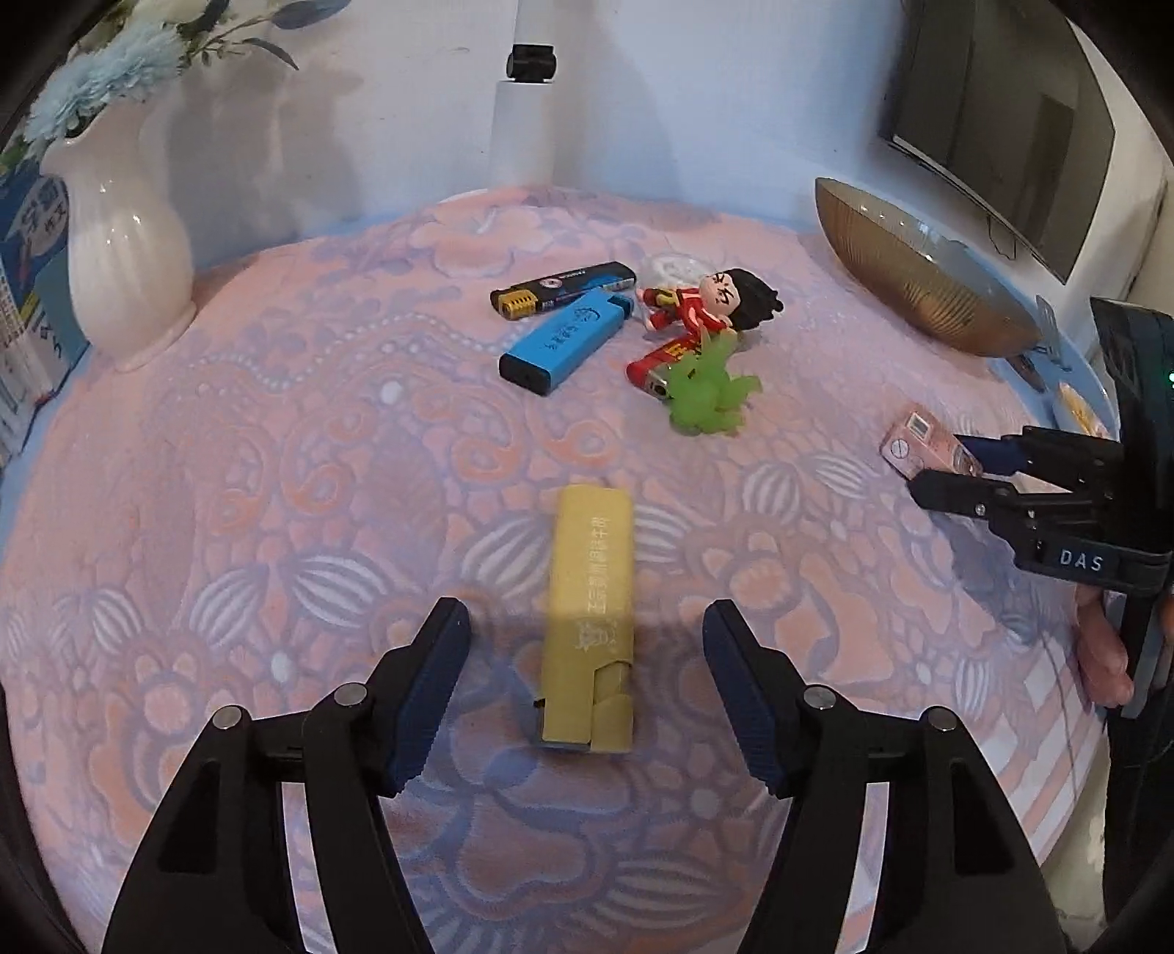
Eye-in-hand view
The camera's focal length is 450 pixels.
If this photo were flipped top-to-bottom, on which side would the patterned pink cloth seen at (257, 478) appear, left or right? Left.
Moving straight from the camera at a steady speed, which of the yellow lighter seen at (591, 624) or the red lighter seen at (654, 364) would be reached later? The red lighter.
Sorting objects by depth in ascending order, with depth measured from the camera, which comes last, the yellow lighter seen at (591, 624) or the blue lighter seen at (566, 342)? The blue lighter.
Which direction, right or left, would you tug the patterned pink cloth seen at (257, 478) to get it farther from the middle of the image? Left.
